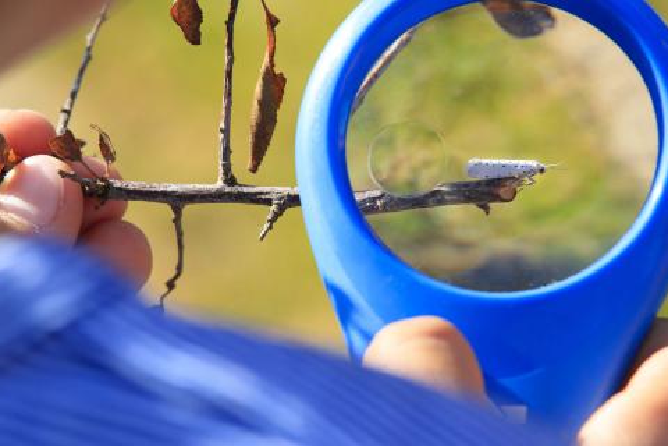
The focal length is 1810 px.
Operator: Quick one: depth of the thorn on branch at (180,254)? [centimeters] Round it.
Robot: 35cm
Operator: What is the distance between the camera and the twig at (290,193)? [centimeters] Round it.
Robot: 34cm
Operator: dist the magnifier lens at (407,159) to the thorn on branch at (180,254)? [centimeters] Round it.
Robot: 5cm
